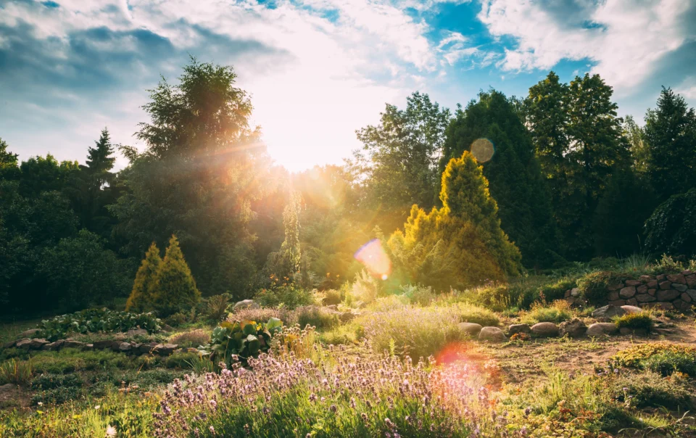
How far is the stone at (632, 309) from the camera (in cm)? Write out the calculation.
Edge pixels: (621, 307), (642, 309)
Real span ~ 35.0 cm
Span in the image = sqrt((642 - 621)**2 + (309 - 307)**2) = 21 px
Focal length ~ 390 px
Distance from the camera = focal length * real span / span in the image = 390 * 35.0 / 21 = 650.0 cm
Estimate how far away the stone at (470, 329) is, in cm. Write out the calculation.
Edge pixels: (457, 325), (482, 327)
Real span ~ 39.8 cm
Span in the image = sqrt((482 - 457)**2 + (327 - 325)**2) = 25 px
Distance from the camera = focal length * real span / span in the image = 390 * 39.8 / 25 = 620.9 cm
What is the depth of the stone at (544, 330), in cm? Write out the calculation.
Edge pixels: (530, 329), (558, 329)
Real span ~ 41.8 cm
Span in the image = 558 - 530 = 28 px
Distance from the camera = focal length * real span / span in the image = 390 * 41.8 / 28 = 582.2 cm
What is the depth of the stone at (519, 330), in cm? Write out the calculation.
Edge pixels: (508, 332), (530, 329)
Real span ~ 34.4 cm
Span in the image = sqrt((530 - 508)**2 + (332 - 329)**2) = 22 px
Distance from the camera = focal length * real span / span in the image = 390 * 34.4 / 22 = 609.8 cm
